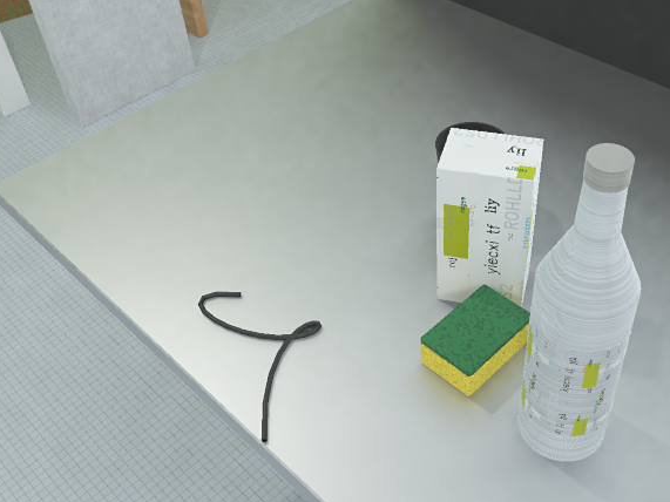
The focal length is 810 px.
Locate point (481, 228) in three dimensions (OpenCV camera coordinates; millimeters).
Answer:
(137, -21, 744)

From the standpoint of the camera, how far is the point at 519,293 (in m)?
0.79

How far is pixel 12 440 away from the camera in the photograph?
5.581ft

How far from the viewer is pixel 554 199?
0.92 m

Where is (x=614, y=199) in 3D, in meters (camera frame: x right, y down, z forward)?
(0.180, -0.033, 0.510)

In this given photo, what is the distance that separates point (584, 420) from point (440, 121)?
51.5 cm

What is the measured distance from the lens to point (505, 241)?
746mm

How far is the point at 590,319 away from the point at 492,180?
18.6 centimetres

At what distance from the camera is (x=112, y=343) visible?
1.86m

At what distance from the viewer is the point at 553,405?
25.12 inches

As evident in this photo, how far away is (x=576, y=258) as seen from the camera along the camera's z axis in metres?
0.55

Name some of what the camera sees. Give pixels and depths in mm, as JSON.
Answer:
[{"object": "box", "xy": [486, 212], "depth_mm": 729}]

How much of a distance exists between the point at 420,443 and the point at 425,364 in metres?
0.09

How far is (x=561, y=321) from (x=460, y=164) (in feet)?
0.64

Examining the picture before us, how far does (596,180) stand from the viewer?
50.2 centimetres
